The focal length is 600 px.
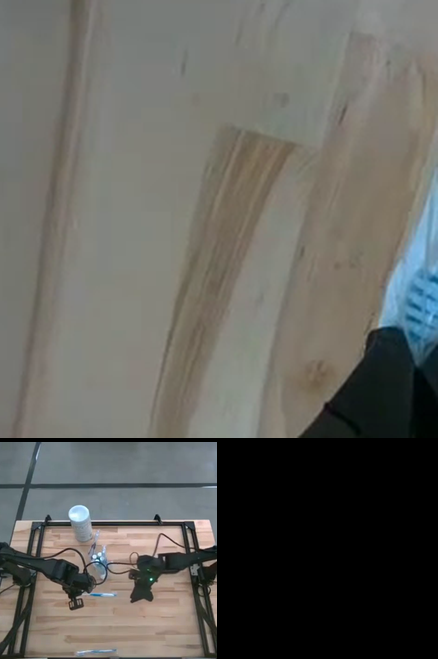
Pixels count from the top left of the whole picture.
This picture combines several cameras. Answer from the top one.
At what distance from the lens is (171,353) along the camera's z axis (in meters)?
0.268

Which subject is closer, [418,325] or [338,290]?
[418,325]

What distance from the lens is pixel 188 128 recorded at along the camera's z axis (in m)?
0.248

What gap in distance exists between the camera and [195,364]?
0.268m

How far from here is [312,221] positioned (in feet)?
0.821

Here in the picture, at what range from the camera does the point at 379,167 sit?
24.3 cm

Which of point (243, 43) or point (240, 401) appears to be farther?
point (240, 401)

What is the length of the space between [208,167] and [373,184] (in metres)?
0.068

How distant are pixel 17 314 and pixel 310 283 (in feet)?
0.400

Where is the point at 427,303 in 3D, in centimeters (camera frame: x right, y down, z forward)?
(3.6, 1.4, 9.8)

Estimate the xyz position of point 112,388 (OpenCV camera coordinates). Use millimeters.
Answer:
(-45, 74, 274)

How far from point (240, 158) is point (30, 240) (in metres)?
0.090

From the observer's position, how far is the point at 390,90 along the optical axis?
0.774 ft

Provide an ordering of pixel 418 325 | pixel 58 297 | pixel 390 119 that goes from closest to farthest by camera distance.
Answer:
1. pixel 418 325
2. pixel 390 119
3. pixel 58 297

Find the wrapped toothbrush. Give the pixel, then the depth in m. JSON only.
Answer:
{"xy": [436, 306], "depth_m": 0.098}

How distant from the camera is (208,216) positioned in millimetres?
254

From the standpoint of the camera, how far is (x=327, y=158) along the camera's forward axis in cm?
24.4

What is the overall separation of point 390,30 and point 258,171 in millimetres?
76
